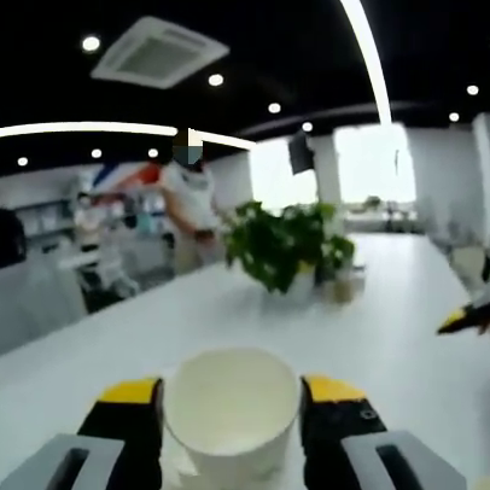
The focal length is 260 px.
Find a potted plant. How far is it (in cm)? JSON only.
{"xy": [283, 248], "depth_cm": 62.3}
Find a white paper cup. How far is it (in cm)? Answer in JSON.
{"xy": [231, 401], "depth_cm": 10.0}
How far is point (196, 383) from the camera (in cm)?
10.9
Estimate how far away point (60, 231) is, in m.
4.10
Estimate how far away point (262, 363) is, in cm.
11.5
